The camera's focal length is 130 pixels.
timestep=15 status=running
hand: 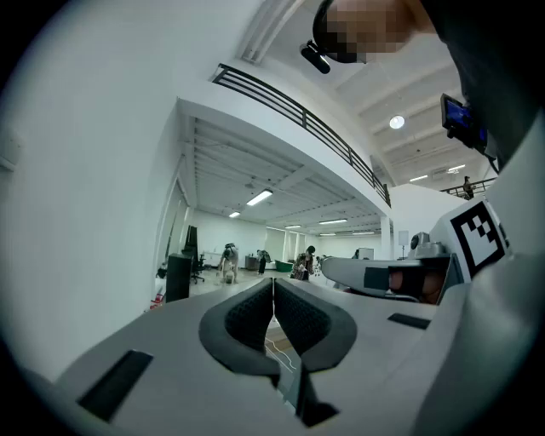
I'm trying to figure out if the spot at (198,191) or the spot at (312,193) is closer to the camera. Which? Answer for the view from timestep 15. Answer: The spot at (312,193).
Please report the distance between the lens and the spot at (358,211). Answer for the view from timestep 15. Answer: About 4.04 m.
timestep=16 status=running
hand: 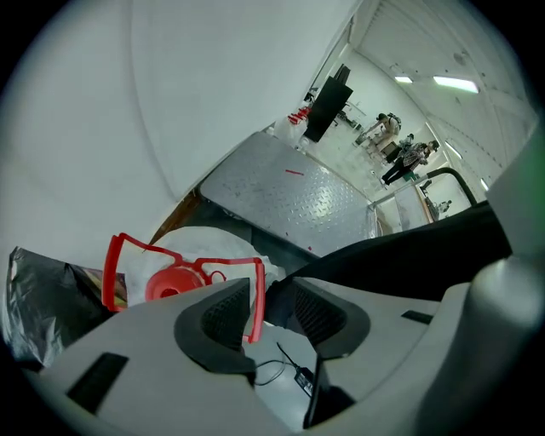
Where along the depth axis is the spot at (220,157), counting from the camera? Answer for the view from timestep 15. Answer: About 2.19 m.
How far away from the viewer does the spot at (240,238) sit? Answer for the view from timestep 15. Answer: About 6.07 m.
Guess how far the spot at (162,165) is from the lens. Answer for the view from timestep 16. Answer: About 0.33 m.
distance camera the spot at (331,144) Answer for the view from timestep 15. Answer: About 2.34 m.
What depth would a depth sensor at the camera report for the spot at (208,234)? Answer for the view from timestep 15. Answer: About 5.44 m.
